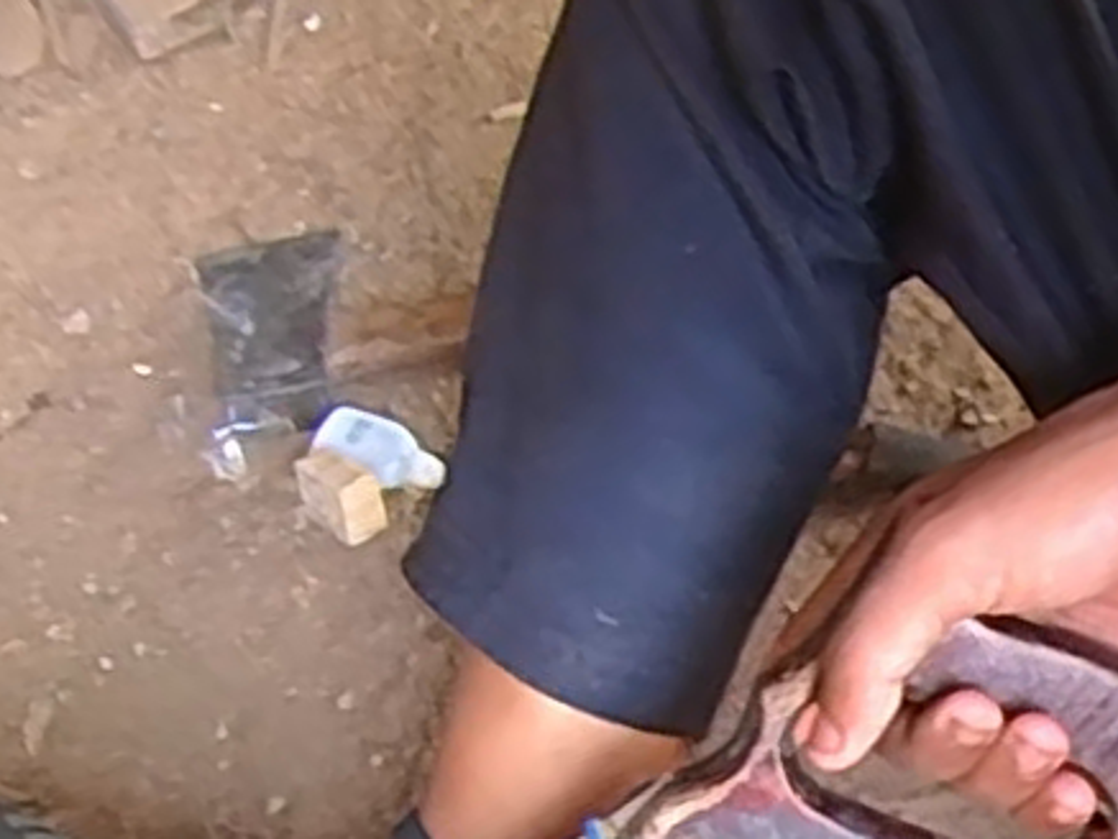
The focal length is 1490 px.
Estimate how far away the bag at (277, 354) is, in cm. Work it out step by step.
Edges: (232, 248), (246, 477)
True size ≈ 11.3 cm
Size in the image = sqrt((246 - 232)^2 + (477 - 248)^2) = 229 px
Distance from the camera = focal length * true size / size in the image = 1490 * 11.3 / 229 = 73.5 cm
